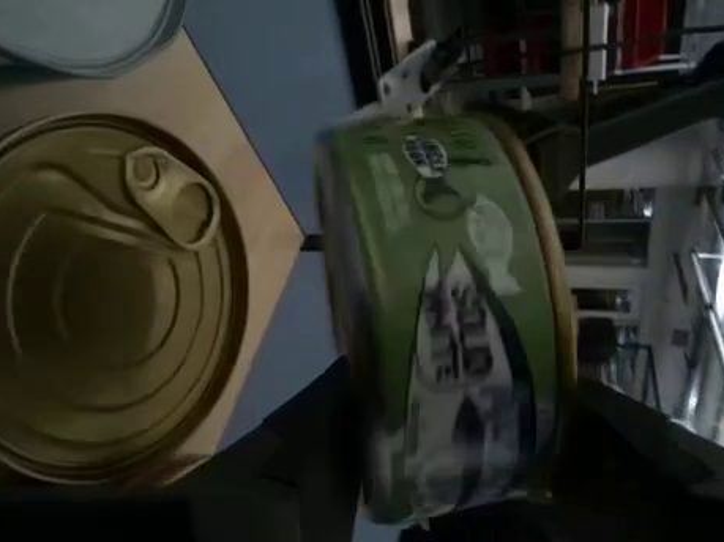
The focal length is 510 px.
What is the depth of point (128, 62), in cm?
11.9
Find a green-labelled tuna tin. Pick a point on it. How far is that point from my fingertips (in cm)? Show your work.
Where the fingertips would meet: at (451, 377), depth ~ 11.0 cm
Green-labelled tuna tin: at (448, 292), depth ~ 7.9 cm
Forward = object depth - fingertip depth = 7.9 - 11.0 = -3.1 cm
Right of the fingertips ~ -0.3 cm
Down from the fingertips ~ -1.8 cm
Straight-line distance = sqrt(forward**2 + right**2 + down**2) = sqrt((-3.1)**2 + (-0.3)**2 + (-1.8)**2) = 3.6 cm
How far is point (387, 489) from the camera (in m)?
0.084
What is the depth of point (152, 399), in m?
0.132
